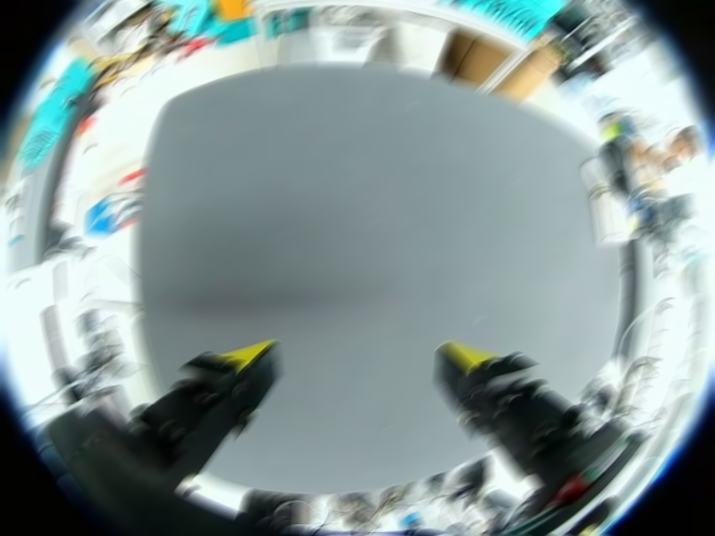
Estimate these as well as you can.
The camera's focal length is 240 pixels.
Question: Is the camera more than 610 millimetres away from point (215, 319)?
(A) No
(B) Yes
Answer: (A)

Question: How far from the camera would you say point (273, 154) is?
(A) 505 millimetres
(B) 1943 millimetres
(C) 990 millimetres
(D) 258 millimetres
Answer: (D)

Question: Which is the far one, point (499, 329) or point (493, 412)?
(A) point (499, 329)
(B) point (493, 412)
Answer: (A)

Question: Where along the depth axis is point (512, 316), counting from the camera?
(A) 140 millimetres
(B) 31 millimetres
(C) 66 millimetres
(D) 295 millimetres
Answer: (D)

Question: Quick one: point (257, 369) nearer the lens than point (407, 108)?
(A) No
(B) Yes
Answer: (B)

